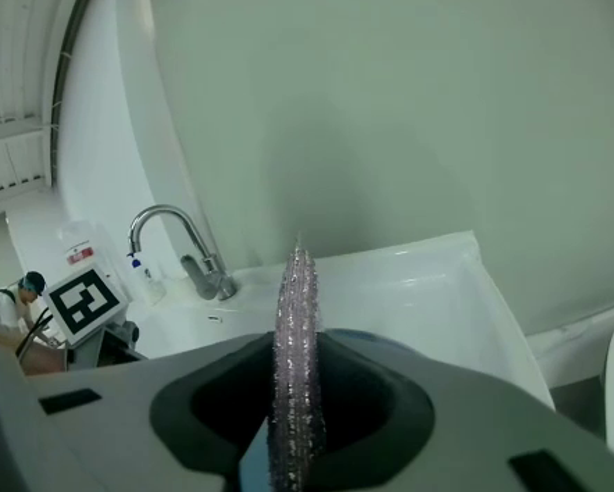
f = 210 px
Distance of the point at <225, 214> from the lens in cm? 66.6 centimeters.
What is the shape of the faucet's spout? Curved, like an arched hook
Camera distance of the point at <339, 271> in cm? 39.5 centimeters.
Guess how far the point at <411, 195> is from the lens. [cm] 42.1 centimeters.
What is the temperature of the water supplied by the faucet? The temperature of the water cannot be determined from the photo.
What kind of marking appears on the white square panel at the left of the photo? A black-and-white fiducial marker pattern
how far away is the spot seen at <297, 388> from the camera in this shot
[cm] 8.7 centimeters.
